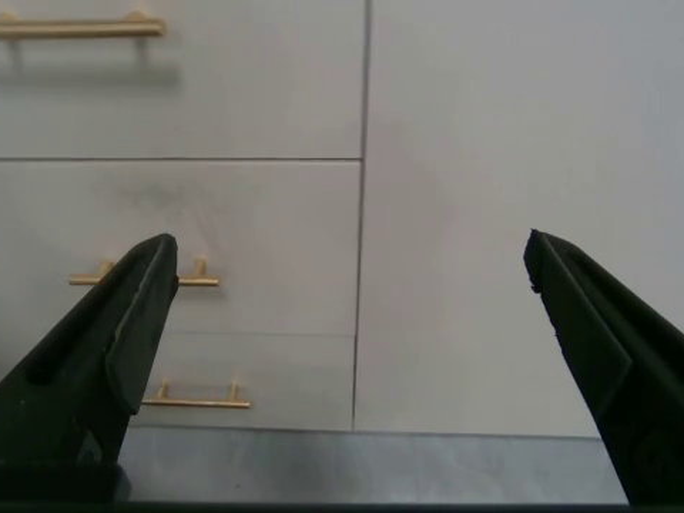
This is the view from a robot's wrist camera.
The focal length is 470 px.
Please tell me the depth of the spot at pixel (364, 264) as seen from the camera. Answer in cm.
43.3 centimeters
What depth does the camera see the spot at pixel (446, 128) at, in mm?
337 millimeters
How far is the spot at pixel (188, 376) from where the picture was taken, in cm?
57.7 centimeters
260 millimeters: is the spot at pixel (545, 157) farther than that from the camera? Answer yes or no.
yes
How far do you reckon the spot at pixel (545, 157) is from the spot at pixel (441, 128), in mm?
83 millimeters
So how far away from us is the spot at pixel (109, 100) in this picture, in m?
0.326 meters
